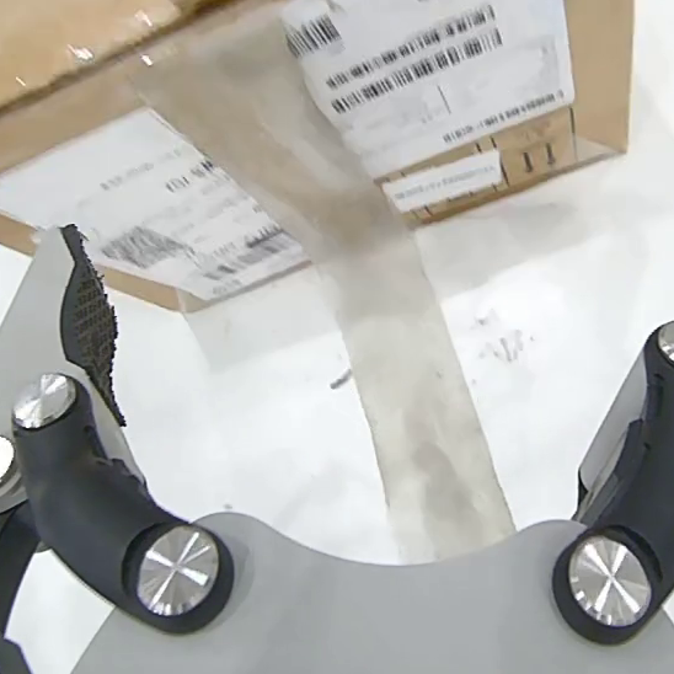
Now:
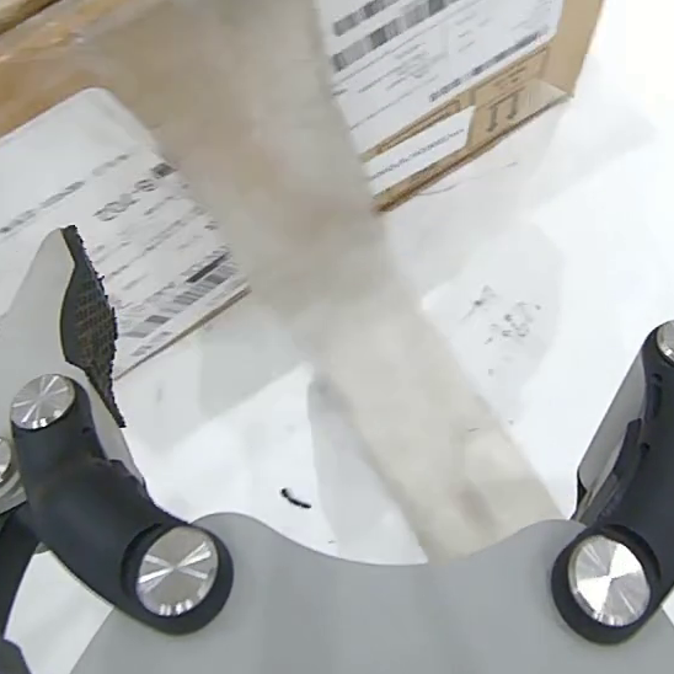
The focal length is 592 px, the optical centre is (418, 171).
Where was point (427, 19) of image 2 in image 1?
[416, 79]
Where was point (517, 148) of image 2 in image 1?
[556, 191]
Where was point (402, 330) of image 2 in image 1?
[414, 327]
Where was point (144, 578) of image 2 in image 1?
on the gripper
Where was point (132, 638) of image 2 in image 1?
on the gripper
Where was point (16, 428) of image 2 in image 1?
on the gripper
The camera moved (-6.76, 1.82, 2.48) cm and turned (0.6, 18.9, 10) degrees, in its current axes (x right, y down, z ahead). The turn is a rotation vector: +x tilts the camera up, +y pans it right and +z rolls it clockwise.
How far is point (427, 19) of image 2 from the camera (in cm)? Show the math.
In image 1: (416, 79)
Lens distortion: small
Without the rotation = (416, 79) rotated by (-0.6, -18.9, -10) degrees = (197, 99)
Disparity in x = 197 - 427 = -230 px
Pixels from centre = 197 - 418 = -221 px
Depth = (focal length × move right - pixels from centre × move ahead) / disparity = (592 × (-6.76) - (-221) × 2.48) / (-230) = (-4001.92 - (-548.08)) / (-230) = -3453.84 / (-230) = 15.0 cm
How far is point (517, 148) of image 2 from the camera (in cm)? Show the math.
In image 1: (556, 191)
Lens distortion: small
Without the rotation = (556, 191) rotated by (-0.6, -18.9, -10) degrees = (361, 190)
Disparity in x = 361 - 517 = -156 px
Pixels from centre = 361 - 418 = -57 px
Depth = (focal length × move right - pixels from centre × move ahead) / disparity = (592 × (-6.76) - (-57) × 2.48) / (-156) = (-4001.92 - (-141.36)) / (-156) = -3860.56 / (-156) = 24.7 cm
